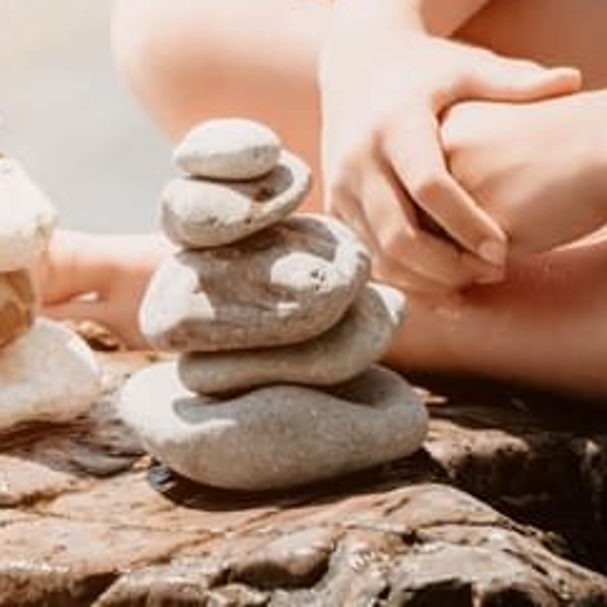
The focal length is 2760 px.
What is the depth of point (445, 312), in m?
0.989
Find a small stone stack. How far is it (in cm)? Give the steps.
Pixel: (264, 327)
Opposite edges: (214, 121), (302, 482)
Size in the image = sqrt((302 - 214)^2 + (482 - 121)^2) = 372 px
Real size: about 11.9 cm
Distance from the camera = focal length * real size / size in the image = 2760 * 11.9 / 372 = 88.3 cm
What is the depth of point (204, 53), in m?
1.081
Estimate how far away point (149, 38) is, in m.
1.103
